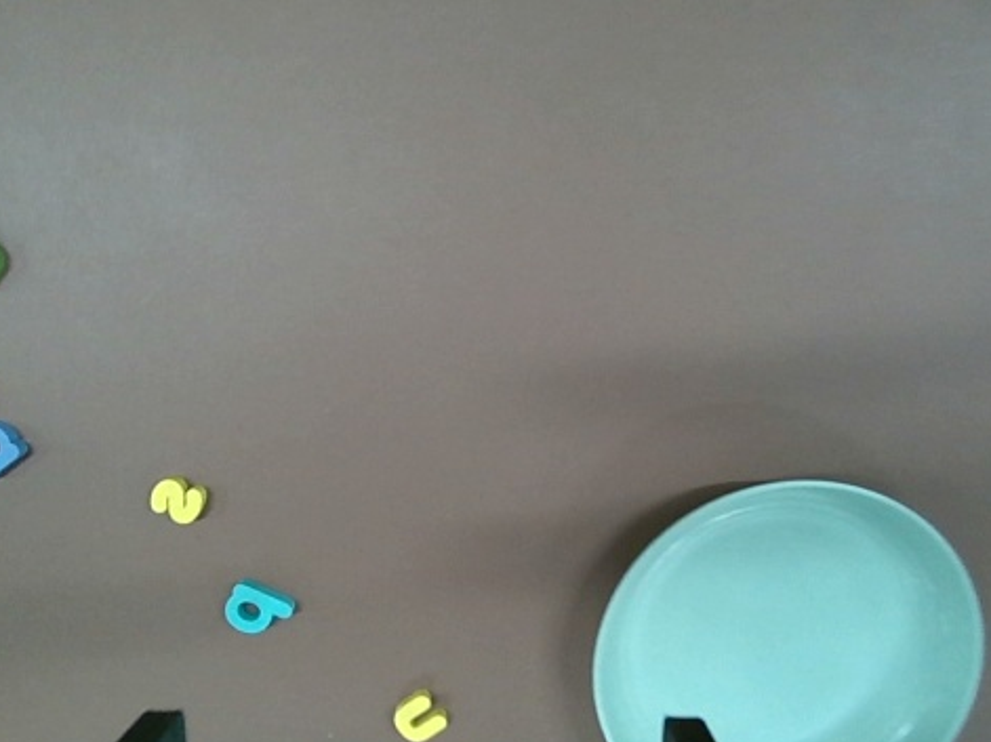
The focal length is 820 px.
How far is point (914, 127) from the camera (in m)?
0.377
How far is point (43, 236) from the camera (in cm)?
38.2
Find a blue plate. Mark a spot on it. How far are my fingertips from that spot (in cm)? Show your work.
Where the fingertips would meet: pixel (431, 734), depth ≈ 16.4 cm
Blue plate: pixel (800, 614), depth ≈ 42.5 cm
Forward = object depth - fingertip depth = 42.5 - 16.4 = 26.1 cm
Right of the fingertips ≈ 17.6 cm
Down from the fingertips ≈ 3.3 cm
Distance = √(forward² + right² + down²) = √(26.1² + 17.6² + 3.3²) = 31.7 cm
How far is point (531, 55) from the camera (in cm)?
36.8
